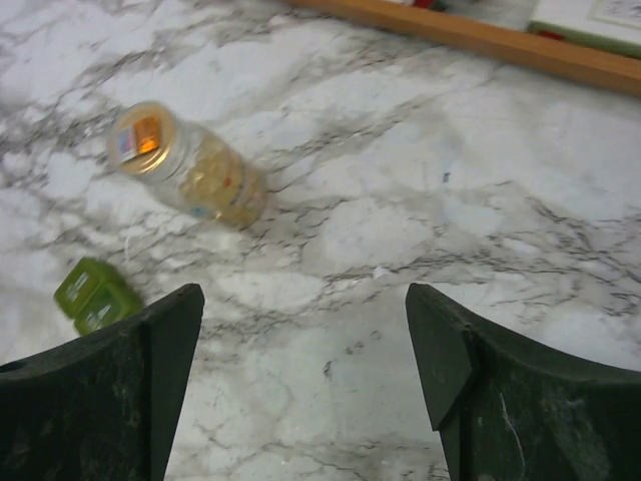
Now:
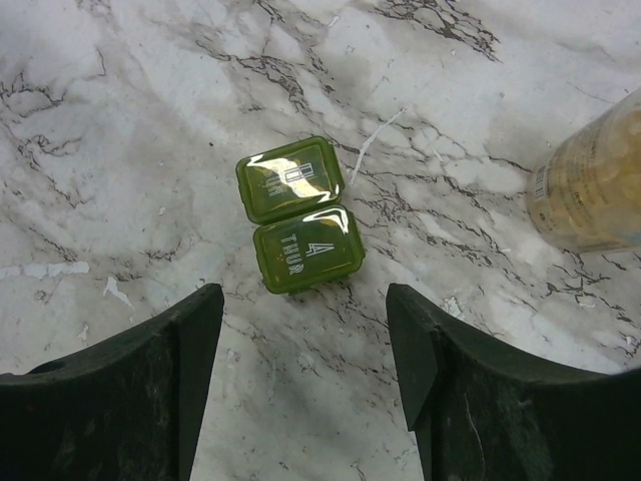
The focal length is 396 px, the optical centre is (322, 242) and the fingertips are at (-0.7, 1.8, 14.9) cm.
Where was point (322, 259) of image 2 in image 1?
[108, 315]
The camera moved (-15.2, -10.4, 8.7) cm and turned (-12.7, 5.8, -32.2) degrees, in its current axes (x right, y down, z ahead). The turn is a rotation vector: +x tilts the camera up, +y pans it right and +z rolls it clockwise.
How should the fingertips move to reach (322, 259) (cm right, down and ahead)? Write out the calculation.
In image 1: (108, 315)
Lens distortion: small
With the camera's turn undone = (108, 315) rotated by (12.7, -5.8, 32.2) degrees = (69, 86)
Disparity in x = 69 - 322 = -253 px
Pixels from centre = 69 - 322 = -253 px
Depth = (focal length × move right - pixels from centre × move ahead) / disparity = (396 × (-15.2) - (-253) × 8.7) / (-253) = (-6019.2 - (-2201.1)) / (-253) = -3818.1 / (-253) = 15.1 cm
Right of the camera = (x - centre x) × depth / focal length = (322 - 322) × 15.1 / 396 = 0.0 cm
Down from the camera = (y - centre y) × depth / focal length = (259 - 242) × 15.1 / 396 = 0.6 cm
Offset = (right, down, depth) - fingertips = (0.0, 0.6, 15.1) - (-0.7, 1.8, 14.9) = (0.7, -1.2, 0.2) cm
Would the fingertips close on that exact spot? maybe
